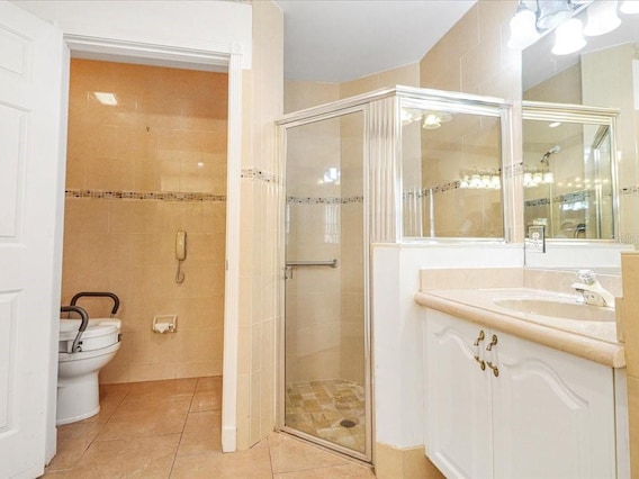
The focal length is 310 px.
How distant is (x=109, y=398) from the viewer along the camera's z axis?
2090 mm

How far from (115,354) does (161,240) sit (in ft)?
2.93

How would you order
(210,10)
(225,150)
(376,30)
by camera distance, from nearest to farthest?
(210,10)
(376,30)
(225,150)

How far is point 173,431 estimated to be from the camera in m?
1.73

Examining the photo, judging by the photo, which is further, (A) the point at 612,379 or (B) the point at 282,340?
(B) the point at 282,340

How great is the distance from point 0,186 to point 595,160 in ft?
7.95

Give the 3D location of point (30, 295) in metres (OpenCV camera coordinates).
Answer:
(-1.30, 0.25, 1.33)

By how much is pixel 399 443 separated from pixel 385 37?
8.01 ft

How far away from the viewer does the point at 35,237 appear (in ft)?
4.45

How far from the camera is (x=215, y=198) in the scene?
256 cm

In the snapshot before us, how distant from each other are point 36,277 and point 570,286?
2.31 metres

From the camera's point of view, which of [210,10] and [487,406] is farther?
[210,10]

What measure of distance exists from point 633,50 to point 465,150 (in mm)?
829

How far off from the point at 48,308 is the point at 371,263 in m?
1.56

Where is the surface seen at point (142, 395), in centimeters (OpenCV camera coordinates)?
(-126, 111, 215)

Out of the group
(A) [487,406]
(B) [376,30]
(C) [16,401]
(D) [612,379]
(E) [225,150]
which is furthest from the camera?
(E) [225,150]

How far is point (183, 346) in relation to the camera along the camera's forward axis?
246 centimetres

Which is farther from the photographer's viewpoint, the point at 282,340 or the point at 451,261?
the point at 282,340

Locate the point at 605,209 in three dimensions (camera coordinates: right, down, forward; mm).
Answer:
(1069, -112, 1209)

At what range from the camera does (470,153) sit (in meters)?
1.87

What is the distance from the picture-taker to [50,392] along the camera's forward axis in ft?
4.67

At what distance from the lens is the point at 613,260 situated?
1178 millimetres

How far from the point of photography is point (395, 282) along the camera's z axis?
139 centimetres
